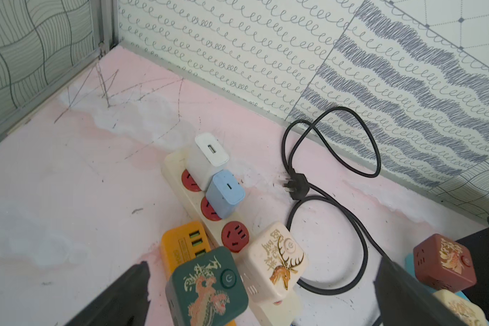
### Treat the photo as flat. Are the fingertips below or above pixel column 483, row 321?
In the photo, the fingertips are above pixel column 483, row 321.

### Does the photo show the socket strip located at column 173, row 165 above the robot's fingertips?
Yes.

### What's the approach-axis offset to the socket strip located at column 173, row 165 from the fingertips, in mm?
Looks like 221 millimeters.

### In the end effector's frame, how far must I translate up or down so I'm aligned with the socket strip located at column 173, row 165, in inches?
Shift 3.6 inches down.

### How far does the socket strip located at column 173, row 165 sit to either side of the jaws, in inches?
From here, 4.9 inches to the left.

